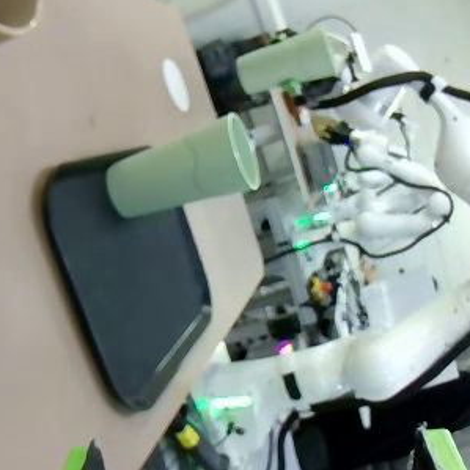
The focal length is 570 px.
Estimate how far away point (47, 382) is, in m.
0.455
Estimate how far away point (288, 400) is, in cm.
108.1
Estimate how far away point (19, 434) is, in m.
0.404
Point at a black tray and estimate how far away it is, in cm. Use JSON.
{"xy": [135, 280], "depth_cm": 65.1}
